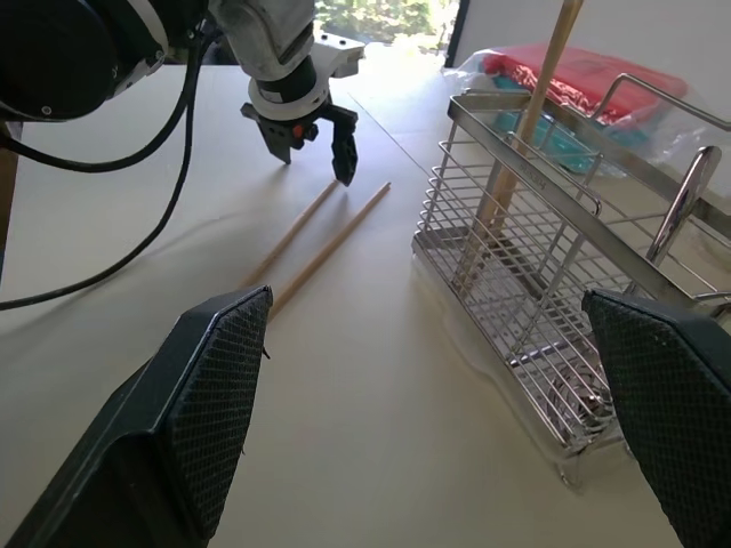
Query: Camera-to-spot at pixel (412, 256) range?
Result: approximately 390 millimeters
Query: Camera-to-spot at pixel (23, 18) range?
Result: approximately 185 millimeters
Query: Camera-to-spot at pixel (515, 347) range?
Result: approximately 287 millimeters
